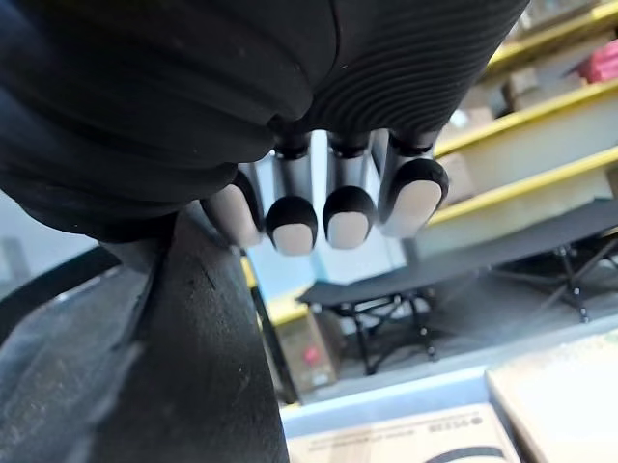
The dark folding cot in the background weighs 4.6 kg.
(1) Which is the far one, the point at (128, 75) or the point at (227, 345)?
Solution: the point at (227, 345)
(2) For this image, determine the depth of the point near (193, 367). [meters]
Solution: 0.063 metres
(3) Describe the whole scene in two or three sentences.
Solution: A black robotic hand or gripper fills the top and left of the view, with four metallic fingers that have black and pale tips pointing down. Behind it, blurred and tilted, are shelves with yellow edges and a dark folding cot with crossed legs. Cardboard boxes sit at the bottom right.
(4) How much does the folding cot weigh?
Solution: 4.6 kg
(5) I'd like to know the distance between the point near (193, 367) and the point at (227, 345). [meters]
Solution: 0.021 metres
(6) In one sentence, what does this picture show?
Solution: It shows a close-up of a black robotic hand with pale-tipped fingers, in front of a blurry room with yellow-edged shelves, a dark folding cot and cardboard boxes.
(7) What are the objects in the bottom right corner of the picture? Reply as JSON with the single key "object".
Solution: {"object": "cardboard boxes"}
